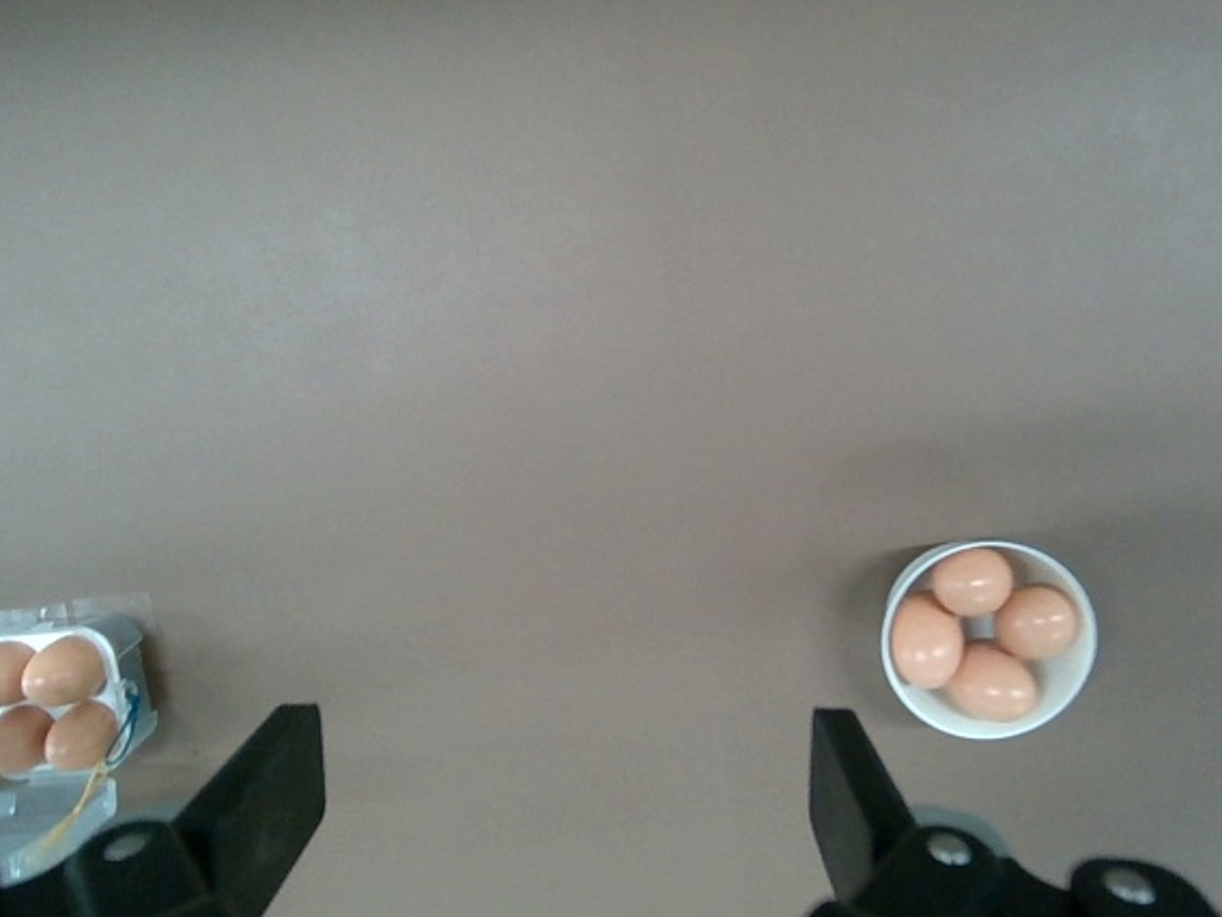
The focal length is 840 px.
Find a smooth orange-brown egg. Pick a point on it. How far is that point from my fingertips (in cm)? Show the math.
Where the fingertips would meet: at (574, 726), depth: about 16.4 cm
Smooth orange-brown egg: at (80, 737), depth: about 51.1 cm
Forward = object depth - fingertip depth = 51.1 - 16.4 = 34.7 cm
Right of the fingertips: about -32.9 cm
Down from the fingertips: about 13.5 cm
Distance = sqrt(forward^2 + right^2 + down^2) = sqrt(34.7^2 + (-32.9)^2 + 13.5^2) = 49.7 cm
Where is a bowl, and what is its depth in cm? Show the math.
Location: (1061, 676)
Opposite edges: (881, 640), (1096, 640)
Apparent size = 1096 - 881 = 215 px
Real size: about 11.9 cm
Distance from the camera = focal length * real size / apparent size = 840 * 11.9 / 215 = 46.5 cm
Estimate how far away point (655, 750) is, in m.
0.549
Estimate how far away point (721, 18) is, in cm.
49.0
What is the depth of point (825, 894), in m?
0.549
